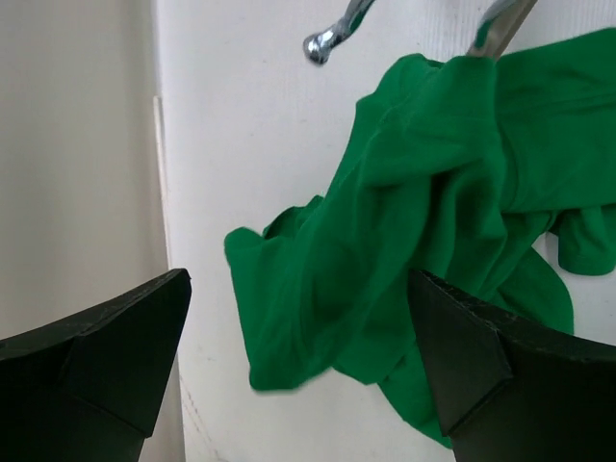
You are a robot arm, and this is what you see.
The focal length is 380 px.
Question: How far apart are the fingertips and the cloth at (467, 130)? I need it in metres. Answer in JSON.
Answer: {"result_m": 0.09}

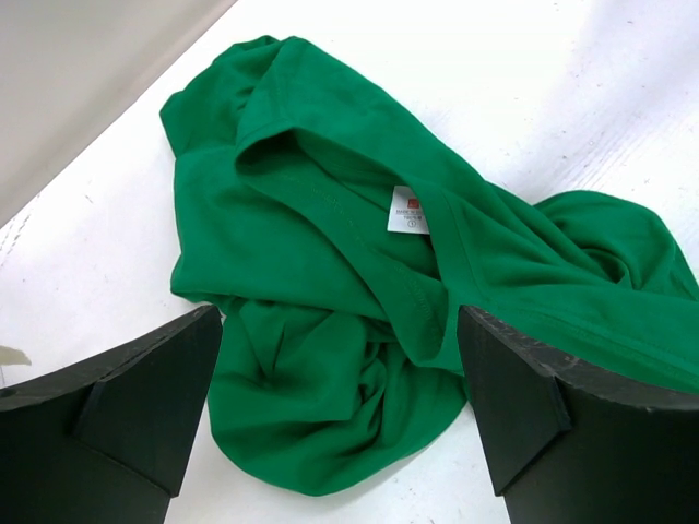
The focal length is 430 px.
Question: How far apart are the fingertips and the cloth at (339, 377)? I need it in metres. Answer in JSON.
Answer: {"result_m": 0.11}

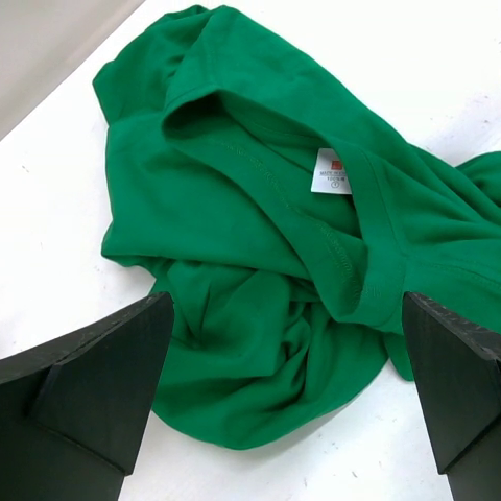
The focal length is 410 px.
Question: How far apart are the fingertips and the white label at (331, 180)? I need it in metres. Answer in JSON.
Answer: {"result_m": 0.14}

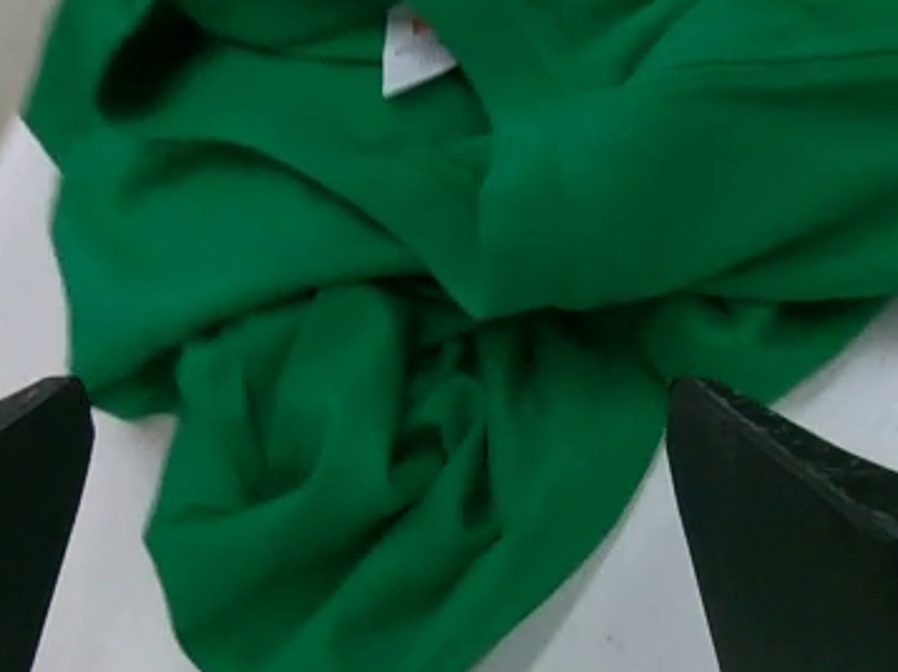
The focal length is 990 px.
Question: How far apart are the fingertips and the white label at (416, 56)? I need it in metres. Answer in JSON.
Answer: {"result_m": 0.16}

